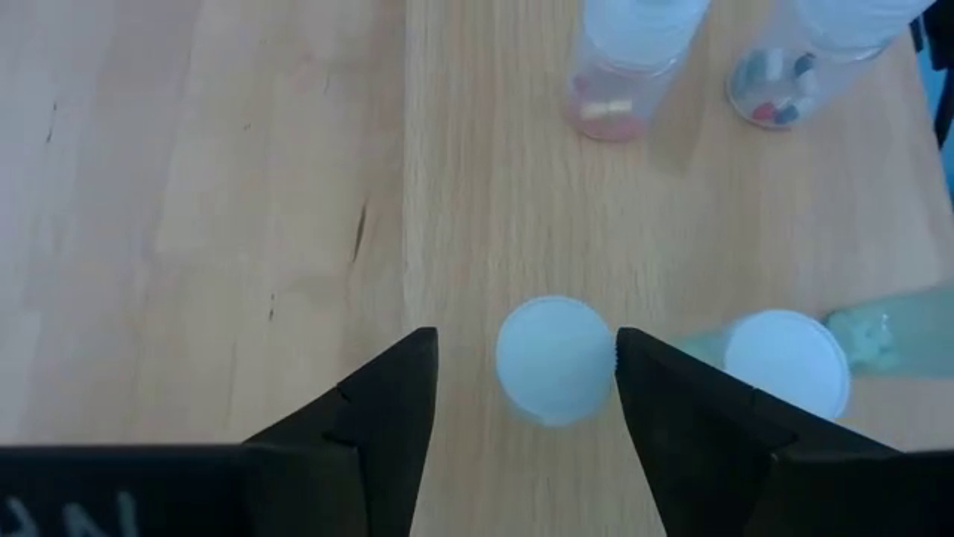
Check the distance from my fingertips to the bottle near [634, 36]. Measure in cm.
9 cm

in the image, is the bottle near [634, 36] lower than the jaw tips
no

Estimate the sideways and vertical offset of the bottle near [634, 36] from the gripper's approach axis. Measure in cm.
3 cm right, 7 cm up

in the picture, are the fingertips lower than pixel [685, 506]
no

